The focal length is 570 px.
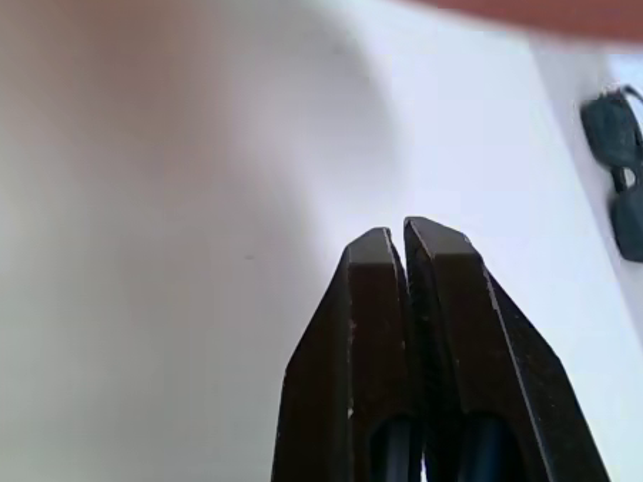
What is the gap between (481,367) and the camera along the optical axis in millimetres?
63

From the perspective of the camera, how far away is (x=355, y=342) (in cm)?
6.6

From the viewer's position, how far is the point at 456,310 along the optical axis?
0.223 feet

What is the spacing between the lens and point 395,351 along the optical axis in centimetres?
6.5

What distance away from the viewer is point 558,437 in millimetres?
59

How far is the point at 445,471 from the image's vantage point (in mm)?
65

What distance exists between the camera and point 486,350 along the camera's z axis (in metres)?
0.064

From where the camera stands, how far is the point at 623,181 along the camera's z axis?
47.8cm

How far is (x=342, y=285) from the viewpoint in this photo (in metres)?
0.075
